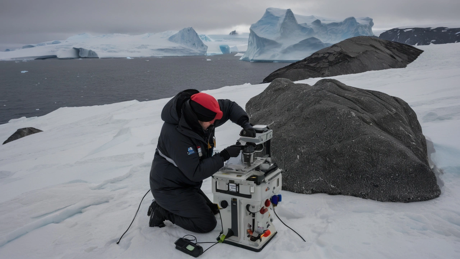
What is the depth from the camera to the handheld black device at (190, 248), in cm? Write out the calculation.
Edges: (175, 241), (202, 253)
Actual span parallel to the image plane ≈ 24.5 cm
Span in pixels = √((202 − 175)² + (253 − 241)²) = 30 px
Focal length ≈ 290 px
Distance from the camera = focal length × actual span / span in pixels = 290 × 24.5 / 30 = 236.8 cm
